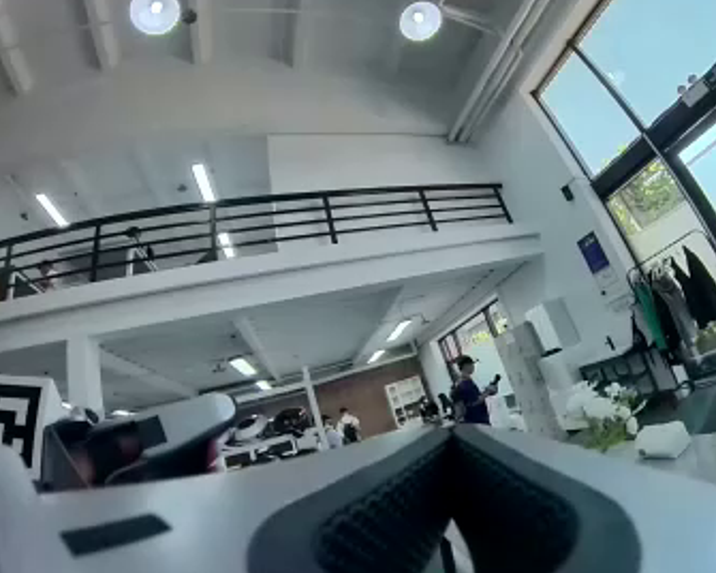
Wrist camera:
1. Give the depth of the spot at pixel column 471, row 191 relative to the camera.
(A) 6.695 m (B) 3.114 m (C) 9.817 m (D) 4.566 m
(D) 4.566 m
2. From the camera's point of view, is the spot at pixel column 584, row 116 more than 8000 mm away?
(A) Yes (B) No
(B) No
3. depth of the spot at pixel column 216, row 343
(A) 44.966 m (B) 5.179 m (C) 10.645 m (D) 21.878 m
(B) 5.179 m
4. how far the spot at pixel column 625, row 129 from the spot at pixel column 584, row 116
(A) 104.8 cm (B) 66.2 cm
(B) 66.2 cm
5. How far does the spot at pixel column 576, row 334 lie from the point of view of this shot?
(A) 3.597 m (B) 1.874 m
(A) 3.597 m
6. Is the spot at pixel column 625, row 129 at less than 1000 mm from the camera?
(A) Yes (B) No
(B) No
